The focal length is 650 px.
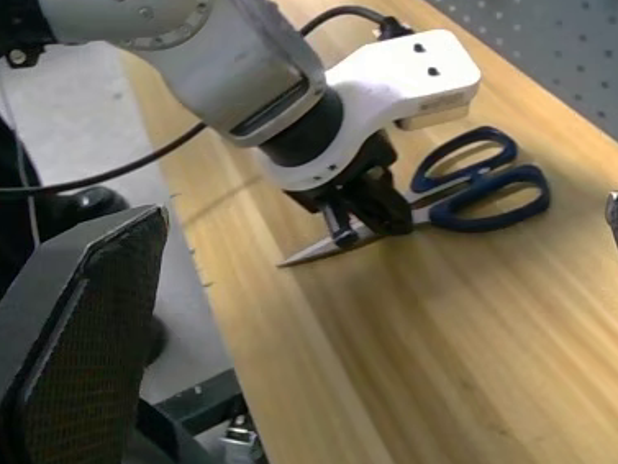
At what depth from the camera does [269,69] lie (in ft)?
0.947

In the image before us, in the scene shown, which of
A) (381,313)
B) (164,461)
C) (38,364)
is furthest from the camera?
(164,461)

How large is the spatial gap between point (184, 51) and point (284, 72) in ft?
0.150

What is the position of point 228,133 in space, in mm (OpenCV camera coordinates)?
(-40, -49, 324)

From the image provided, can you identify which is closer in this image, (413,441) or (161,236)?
(161,236)

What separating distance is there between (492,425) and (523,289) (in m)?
0.083

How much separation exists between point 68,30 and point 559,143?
0.318 metres

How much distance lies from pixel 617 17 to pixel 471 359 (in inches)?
8.55

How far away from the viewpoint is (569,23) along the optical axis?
16.24 inches

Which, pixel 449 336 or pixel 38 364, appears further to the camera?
pixel 449 336

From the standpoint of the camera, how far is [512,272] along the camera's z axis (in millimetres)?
369

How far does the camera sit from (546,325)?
0.341m

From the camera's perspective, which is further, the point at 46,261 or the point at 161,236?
the point at 161,236

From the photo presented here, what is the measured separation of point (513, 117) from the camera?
461mm

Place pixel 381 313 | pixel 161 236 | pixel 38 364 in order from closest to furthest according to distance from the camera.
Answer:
pixel 38 364, pixel 161 236, pixel 381 313

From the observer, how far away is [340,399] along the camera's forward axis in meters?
0.339

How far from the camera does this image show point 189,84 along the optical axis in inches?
11.39

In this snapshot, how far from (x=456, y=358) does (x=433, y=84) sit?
14.3 cm

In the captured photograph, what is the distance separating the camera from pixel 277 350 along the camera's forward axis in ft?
1.204

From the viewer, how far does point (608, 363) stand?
31.9 centimetres

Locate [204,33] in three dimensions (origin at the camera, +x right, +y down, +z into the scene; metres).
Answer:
(-0.045, -0.085, 0.275)

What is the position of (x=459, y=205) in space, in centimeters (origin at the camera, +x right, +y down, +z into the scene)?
(9.6, -1.7, 41.0)

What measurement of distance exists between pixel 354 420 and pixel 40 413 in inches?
11.05
